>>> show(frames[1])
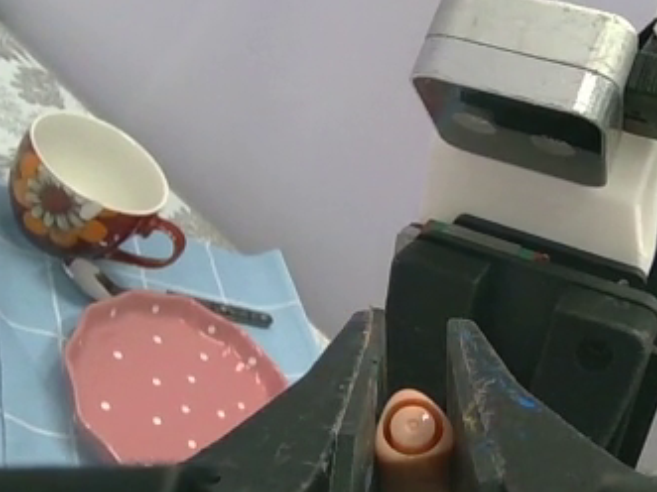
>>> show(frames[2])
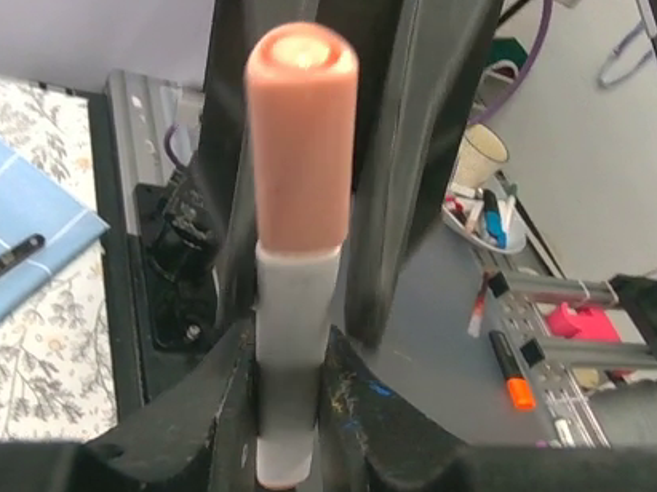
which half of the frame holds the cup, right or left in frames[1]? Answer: left
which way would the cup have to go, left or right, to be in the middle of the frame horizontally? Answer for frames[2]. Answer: left
